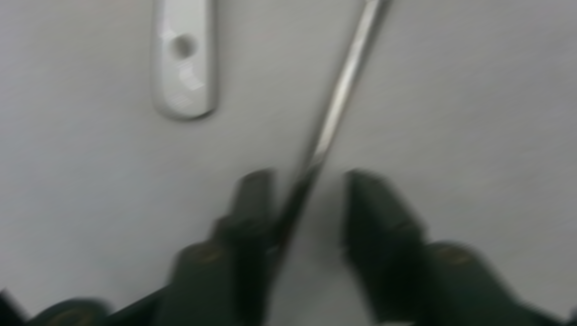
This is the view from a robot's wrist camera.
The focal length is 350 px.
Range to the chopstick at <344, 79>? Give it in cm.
approx. 11 cm
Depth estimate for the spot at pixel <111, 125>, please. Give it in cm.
approx. 11 cm
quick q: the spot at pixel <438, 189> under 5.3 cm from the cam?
nope
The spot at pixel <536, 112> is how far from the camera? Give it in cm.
approx. 11 cm
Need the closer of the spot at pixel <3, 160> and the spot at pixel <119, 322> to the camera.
the spot at pixel <119, 322>
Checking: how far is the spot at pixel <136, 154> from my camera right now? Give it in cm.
approx. 11 cm
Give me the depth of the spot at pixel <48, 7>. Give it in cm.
approx. 11 cm
